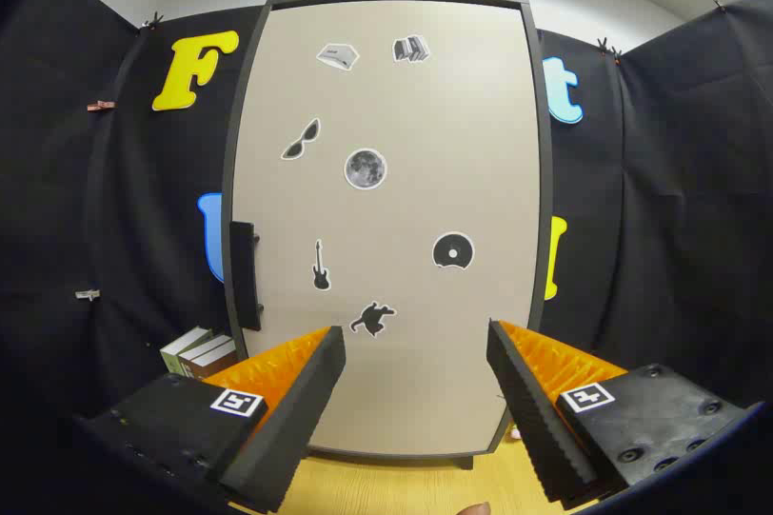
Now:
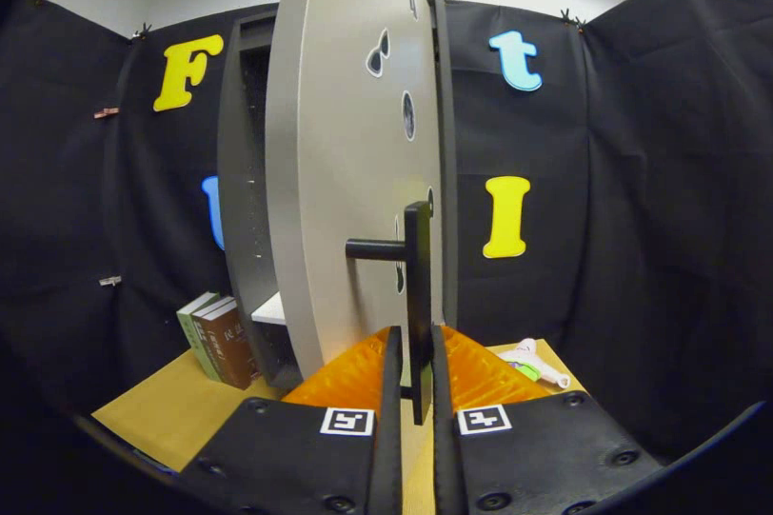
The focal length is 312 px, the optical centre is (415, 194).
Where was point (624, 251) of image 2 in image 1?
[654, 295]
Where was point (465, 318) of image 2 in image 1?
hidden
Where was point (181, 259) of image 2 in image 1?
[168, 282]
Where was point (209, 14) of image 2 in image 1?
[227, 9]
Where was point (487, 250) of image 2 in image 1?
hidden
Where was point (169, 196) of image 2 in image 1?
[160, 209]
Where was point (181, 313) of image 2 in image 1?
[165, 352]
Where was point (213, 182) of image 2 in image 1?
[214, 200]
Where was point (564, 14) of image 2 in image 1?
[601, 43]
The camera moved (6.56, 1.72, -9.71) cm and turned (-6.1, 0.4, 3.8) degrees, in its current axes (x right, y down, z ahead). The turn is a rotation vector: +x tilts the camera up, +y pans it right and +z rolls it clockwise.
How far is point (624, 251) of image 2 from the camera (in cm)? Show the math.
In image 1: (654, 295)
Lens distortion: too large to triangulate
Depth by eye ≈ 82.4 cm
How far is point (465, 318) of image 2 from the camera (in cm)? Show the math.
In image 1: hidden, so can't triangulate
Depth by eye ≈ 97.7 cm
